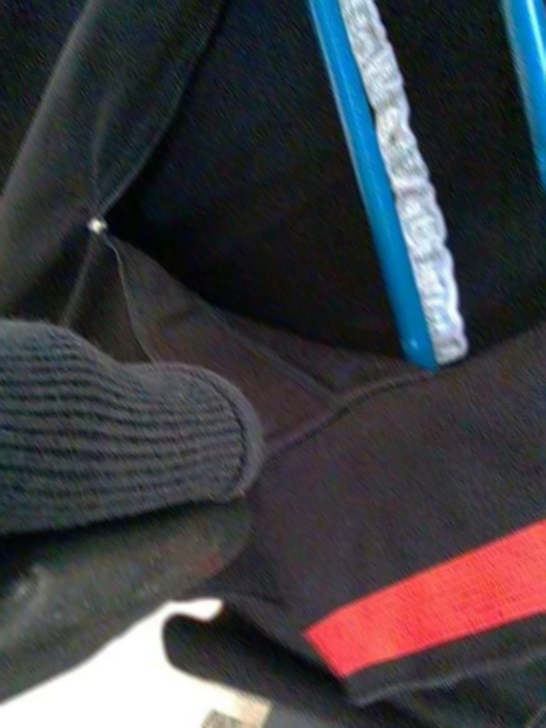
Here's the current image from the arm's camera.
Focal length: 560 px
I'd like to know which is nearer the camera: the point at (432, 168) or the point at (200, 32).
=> point at (432, 168)
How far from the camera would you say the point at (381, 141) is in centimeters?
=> 16.4
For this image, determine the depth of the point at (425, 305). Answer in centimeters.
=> 17.1
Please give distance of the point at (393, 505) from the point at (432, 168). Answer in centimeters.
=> 9.7
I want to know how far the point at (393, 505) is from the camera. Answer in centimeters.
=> 12.9
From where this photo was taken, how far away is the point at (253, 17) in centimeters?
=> 18.6
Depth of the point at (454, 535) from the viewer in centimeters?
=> 12.3
